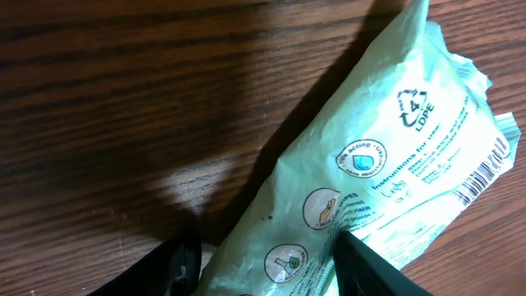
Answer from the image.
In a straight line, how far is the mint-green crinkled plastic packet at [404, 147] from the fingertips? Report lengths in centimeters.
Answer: 5.7 centimeters away.
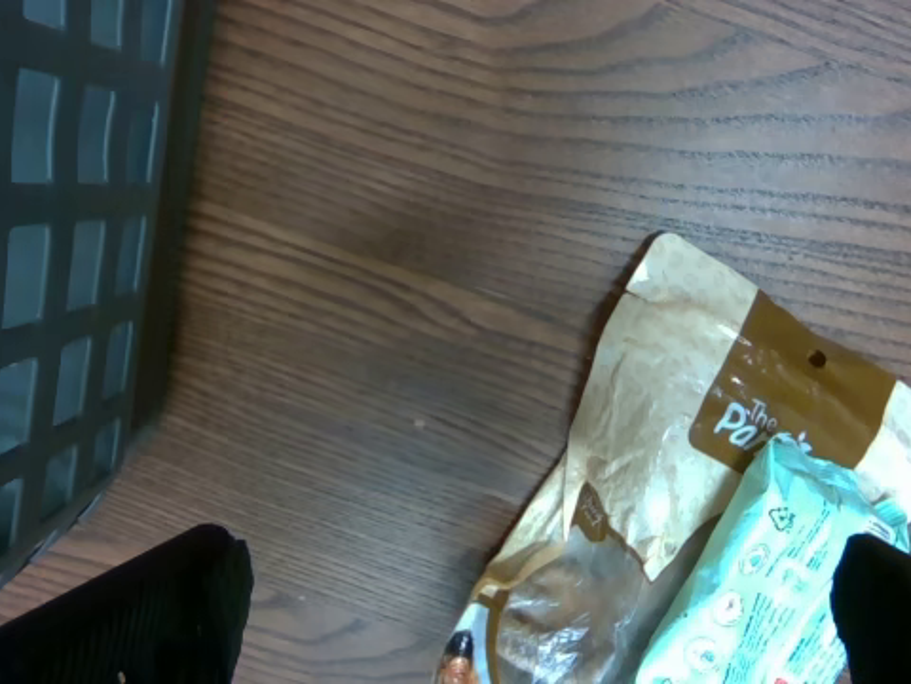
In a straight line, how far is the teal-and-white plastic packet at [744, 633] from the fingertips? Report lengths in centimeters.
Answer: 15.6 centimeters away.
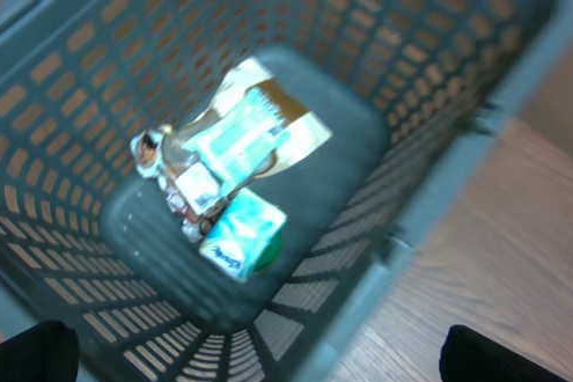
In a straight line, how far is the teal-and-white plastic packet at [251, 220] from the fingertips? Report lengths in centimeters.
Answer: 25.5 centimeters away.
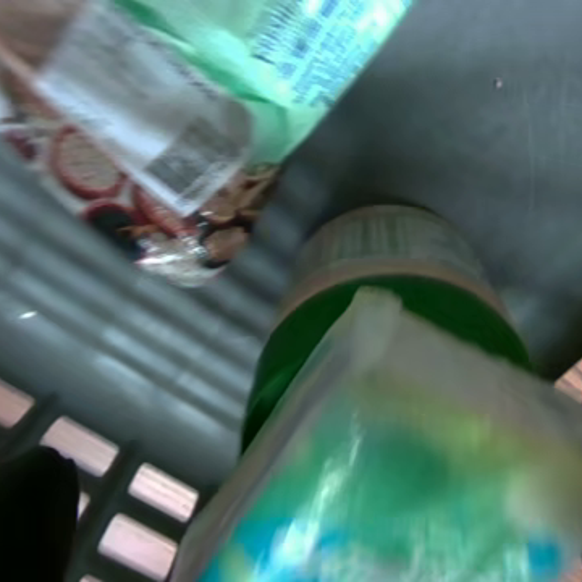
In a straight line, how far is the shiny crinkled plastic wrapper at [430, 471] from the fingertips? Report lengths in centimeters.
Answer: 3.0 centimeters away.
